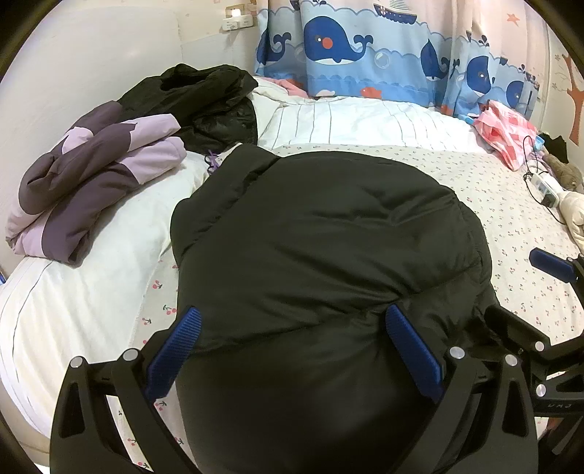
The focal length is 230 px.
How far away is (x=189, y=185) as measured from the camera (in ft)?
1.236

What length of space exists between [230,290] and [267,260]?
0.027 metres

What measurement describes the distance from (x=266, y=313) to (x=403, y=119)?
2.581 feet

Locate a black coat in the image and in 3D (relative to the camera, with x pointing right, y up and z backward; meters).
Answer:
(204, 102), at (-0.212, 0.345, -0.437)

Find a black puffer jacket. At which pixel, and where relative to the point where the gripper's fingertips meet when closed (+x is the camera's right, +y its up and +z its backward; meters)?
(321, 255), offset (0.016, 0.029, 0.011)

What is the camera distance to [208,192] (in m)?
0.194

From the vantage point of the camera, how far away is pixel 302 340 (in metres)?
0.103

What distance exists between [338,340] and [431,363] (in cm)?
4.9

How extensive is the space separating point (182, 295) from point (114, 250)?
175 millimetres

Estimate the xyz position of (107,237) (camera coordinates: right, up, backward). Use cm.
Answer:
(-24.7, 0.9, -22.5)

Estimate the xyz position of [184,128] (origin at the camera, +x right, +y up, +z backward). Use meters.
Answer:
(-0.266, 0.288, -0.456)

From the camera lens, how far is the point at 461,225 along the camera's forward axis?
135 millimetres

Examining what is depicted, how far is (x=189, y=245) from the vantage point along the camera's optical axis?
0.190m

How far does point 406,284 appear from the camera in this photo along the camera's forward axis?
11.5cm

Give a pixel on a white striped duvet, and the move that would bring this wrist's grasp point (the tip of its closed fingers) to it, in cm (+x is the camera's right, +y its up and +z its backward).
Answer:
(365, 120), offset (23.4, 43.1, -48.3)

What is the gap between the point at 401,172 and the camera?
0.155 meters

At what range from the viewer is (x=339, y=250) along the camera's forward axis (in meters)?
0.121

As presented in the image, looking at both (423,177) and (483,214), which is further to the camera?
(483,214)

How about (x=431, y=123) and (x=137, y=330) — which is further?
(x=431, y=123)

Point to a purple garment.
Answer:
[91, 179]

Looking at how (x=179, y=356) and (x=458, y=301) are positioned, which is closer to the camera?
(x=179, y=356)
